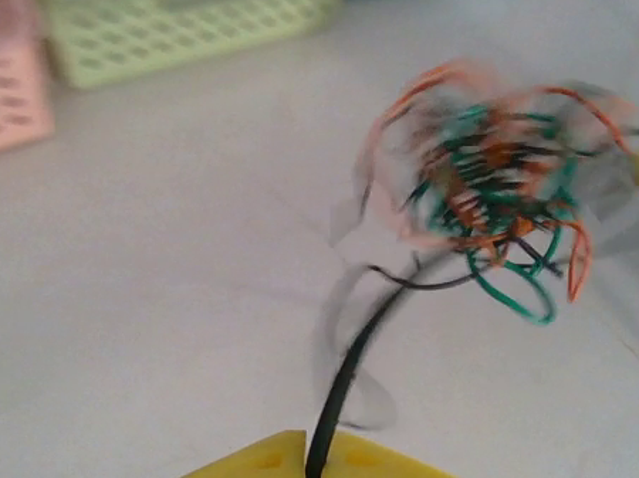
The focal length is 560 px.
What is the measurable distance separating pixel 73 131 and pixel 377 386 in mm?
227

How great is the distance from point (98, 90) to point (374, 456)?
32.4 cm

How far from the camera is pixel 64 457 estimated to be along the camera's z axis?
0.246 metres

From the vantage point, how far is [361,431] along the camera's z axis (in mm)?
282

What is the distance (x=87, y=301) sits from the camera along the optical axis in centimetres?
28.1

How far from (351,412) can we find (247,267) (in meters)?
0.096

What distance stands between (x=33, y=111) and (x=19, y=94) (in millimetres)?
17

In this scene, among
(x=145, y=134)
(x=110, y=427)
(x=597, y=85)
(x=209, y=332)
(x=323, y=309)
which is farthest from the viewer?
(x=597, y=85)

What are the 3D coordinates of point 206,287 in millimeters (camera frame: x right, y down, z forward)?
(-61, 26, 300)

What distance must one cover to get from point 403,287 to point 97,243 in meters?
0.172

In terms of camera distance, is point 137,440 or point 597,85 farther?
point 597,85

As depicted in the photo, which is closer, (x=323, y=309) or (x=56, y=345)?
(x=56, y=345)

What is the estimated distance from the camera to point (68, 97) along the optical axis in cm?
33.5

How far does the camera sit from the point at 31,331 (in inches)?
10.57

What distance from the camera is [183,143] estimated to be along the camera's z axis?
1.111 feet

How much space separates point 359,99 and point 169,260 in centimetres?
17.6

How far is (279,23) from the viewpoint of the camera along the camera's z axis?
377mm

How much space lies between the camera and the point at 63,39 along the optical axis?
295mm

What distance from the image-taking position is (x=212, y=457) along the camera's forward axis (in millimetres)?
261

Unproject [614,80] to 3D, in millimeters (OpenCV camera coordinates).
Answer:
(241, -130, 463)

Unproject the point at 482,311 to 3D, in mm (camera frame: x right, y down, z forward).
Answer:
(96, 43, 332)

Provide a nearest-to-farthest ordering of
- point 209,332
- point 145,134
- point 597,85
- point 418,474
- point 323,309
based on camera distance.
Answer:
1. point 418,474
2. point 209,332
3. point 323,309
4. point 145,134
5. point 597,85

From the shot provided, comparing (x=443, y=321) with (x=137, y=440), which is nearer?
(x=137, y=440)
